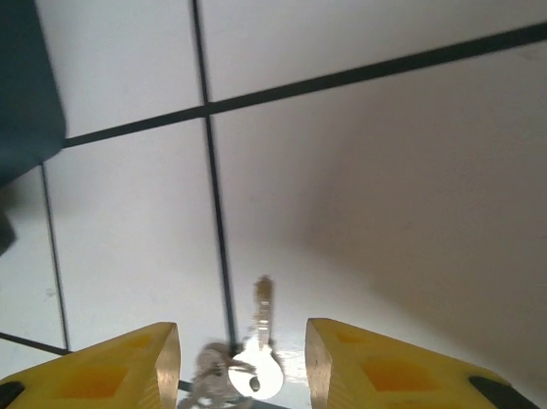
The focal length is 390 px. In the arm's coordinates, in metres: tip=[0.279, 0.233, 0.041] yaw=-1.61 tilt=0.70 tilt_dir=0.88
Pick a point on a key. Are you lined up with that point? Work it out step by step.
Key: pixel (258, 356)
Spot straight below the gripper: (295, 305)
Offset right in the picture ≈ -0.013 m
Offset up in the picture ≈ -0.020 m
Picture right, in the arm's axes = (cos(yaw), sin(yaw)) = (cos(-1.61), sin(-1.61)) = (-0.039, -0.999)
Picture up, in the arm's axes = (-sin(yaw), cos(yaw)) = (0.999, -0.039)
Move = offset right × picture right + offset up × picture up = -0.013 × (-0.039, -0.999) + (-0.020) × (0.999, -0.039) = (-0.019, 0.014) m
Target = tip + move = (0.279, 0.233) + (-0.019, 0.014) = (0.260, 0.247) m
Length of the move = √((-0.019)² + 0.014²) = 0.024 m
Lined up (within 0.02 m)? 0.024 ≥ 0.02, so no
